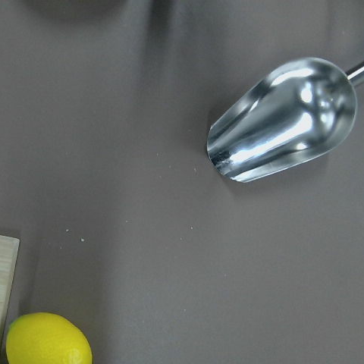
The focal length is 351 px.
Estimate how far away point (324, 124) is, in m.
0.358
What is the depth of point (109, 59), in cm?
39.4
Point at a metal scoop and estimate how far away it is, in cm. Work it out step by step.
Pixel: (284, 122)
Opposite edges: (282, 65), (319, 156)
Apparent size = sqrt((319 - 282)**2 + (156 - 65)**2) = 98 px
Physical size ~ 10.1 cm
Distance from the camera = focal length * physical size / apparent size = 351 * 10.1 / 98 = 36.2 cm
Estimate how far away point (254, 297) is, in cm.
38.3
